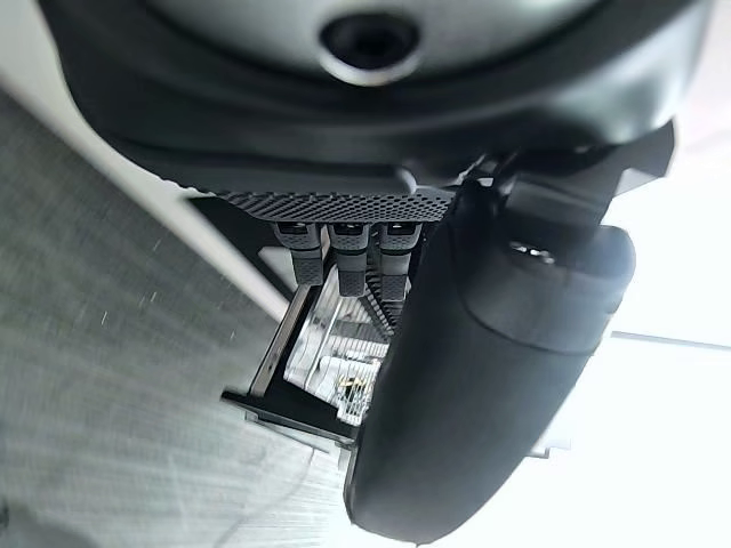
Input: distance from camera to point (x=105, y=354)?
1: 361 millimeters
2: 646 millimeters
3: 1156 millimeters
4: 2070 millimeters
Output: 2
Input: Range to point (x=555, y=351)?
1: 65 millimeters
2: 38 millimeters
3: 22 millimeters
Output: 1
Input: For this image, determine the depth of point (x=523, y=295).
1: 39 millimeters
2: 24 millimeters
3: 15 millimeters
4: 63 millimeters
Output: 4
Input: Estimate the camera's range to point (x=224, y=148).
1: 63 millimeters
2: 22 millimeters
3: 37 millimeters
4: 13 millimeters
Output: 1
